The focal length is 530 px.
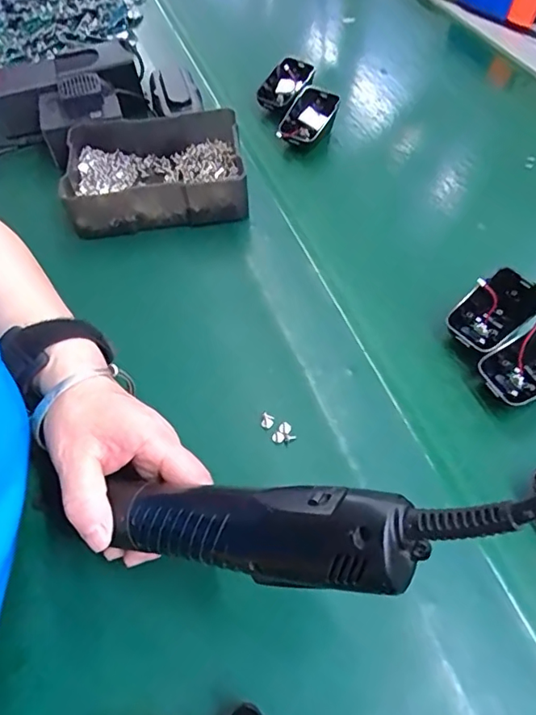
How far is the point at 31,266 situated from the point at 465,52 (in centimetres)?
66.4

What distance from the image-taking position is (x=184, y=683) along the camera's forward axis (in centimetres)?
28.2

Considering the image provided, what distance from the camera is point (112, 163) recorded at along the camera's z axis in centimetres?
51.5

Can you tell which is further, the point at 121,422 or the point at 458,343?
the point at 458,343

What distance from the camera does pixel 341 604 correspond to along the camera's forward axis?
29.4cm

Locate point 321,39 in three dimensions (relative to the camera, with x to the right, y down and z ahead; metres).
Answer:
(0.110, -0.649, 1.077)

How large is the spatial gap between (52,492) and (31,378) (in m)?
0.073

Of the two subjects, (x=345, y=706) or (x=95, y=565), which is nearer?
(x=345, y=706)

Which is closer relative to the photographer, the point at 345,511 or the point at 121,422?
the point at 345,511

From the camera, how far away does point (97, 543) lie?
0.856 ft

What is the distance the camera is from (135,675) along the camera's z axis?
0.929 ft

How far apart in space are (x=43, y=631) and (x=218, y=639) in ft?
0.319

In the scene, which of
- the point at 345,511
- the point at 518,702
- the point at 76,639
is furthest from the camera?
the point at 76,639

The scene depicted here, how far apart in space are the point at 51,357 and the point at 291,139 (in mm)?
359

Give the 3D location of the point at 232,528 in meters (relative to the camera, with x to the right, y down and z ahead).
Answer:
(-0.016, 0.074, 0.228)

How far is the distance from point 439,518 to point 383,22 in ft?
3.109

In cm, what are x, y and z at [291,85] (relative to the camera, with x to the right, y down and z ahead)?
(2.6, -30.5, 59.2)

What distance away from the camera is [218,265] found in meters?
0.479

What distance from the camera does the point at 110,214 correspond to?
0.467 meters

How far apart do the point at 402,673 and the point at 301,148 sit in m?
0.485

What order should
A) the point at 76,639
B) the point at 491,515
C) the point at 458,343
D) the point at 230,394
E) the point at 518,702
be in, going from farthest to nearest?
the point at 230,394
the point at 458,343
the point at 76,639
the point at 518,702
the point at 491,515

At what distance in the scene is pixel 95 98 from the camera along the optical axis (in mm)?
515

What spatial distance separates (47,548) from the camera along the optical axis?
0.316 meters
